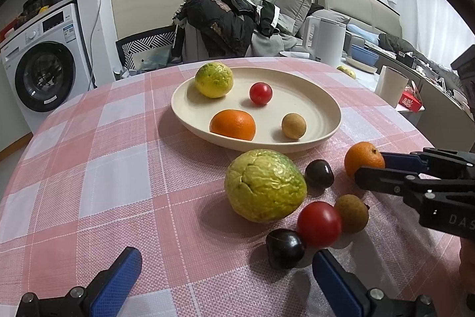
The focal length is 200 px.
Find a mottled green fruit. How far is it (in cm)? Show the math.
Position in the image: (264, 184)
Edge pixels: (247, 151), (281, 218)
Span in the image = √((281 − 247)² + (218 − 151)²) = 75 px
Real span ≈ 4.6 cm
Depth = focal length × real span ÷ span in the image = 200 × 4.6 ÷ 75 = 12.3 cm
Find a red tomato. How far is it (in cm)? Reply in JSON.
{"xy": [319, 226], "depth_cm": 11.3}
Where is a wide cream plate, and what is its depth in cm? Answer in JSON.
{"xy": [295, 94], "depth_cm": 26.1}
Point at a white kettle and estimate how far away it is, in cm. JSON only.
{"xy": [328, 33], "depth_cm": 55.3}
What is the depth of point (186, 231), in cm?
14.1
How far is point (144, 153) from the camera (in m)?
0.19
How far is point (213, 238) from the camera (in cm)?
13.8
